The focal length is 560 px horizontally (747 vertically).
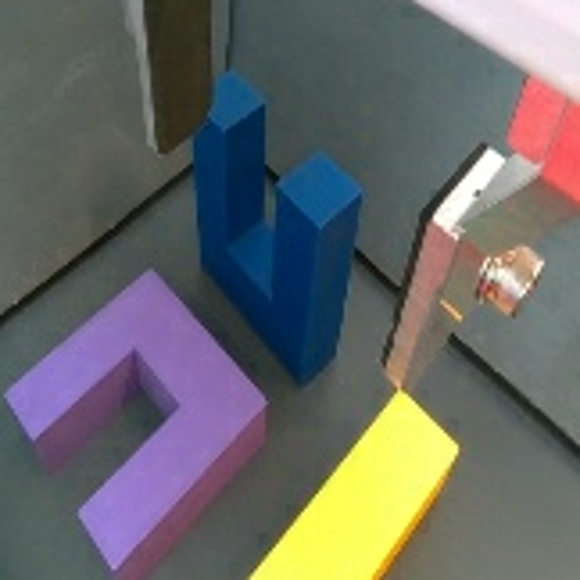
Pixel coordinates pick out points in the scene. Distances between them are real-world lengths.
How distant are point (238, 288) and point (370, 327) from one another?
86 millimetres

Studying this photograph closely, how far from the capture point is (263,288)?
326 millimetres

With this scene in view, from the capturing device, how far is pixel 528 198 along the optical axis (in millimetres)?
108

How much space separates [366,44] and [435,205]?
29.1 centimetres

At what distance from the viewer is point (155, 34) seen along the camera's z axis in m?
0.131

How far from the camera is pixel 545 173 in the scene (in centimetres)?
10.4

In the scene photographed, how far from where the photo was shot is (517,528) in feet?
0.988

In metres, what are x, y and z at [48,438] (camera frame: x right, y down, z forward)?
(-0.125, 0.058, 0.279)

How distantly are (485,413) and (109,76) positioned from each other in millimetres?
291

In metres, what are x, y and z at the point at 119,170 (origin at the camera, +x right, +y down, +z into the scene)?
(-0.117, -0.062, 0.383)

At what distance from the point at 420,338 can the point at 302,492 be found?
0.183m

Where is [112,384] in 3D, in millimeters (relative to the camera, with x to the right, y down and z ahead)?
(-98, 40, 303)

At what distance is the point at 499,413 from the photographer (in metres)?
0.336

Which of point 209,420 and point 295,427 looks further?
point 295,427

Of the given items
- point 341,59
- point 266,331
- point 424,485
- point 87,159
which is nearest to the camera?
point 424,485

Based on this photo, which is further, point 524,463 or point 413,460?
point 524,463

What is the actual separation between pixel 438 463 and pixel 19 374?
0.241 metres

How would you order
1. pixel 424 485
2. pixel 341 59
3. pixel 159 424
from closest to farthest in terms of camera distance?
1. pixel 424 485
2. pixel 159 424
3. pixel 341 59

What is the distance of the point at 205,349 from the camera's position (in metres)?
0.306

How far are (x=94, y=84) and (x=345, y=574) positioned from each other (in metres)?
0.282

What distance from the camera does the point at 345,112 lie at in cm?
40.0

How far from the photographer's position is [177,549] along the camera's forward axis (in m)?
0.280

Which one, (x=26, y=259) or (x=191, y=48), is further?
(x=26, y=259)
